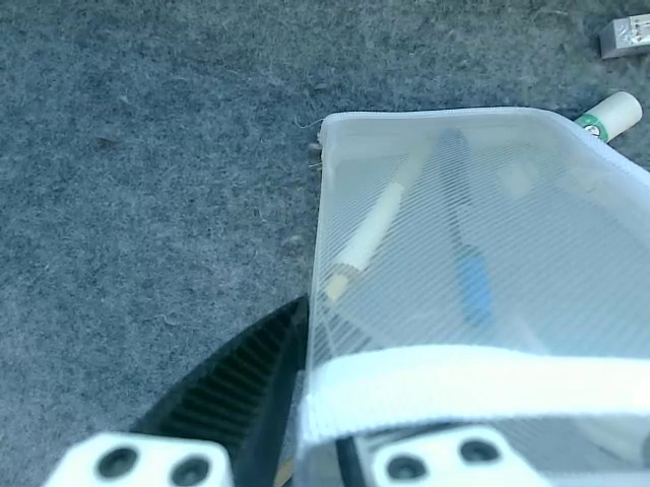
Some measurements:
- the spot at (155, 467) camera depth: 71 millimetres
- the spot at (509, 15) camera depth: 255 millimetres
- the spot at (196, 356) camera depth: 272 millimetres
- the spot at (104, 156) camera depth: 272 millimetres
- the spot at (91, 255) camera depth: 274 millimetres
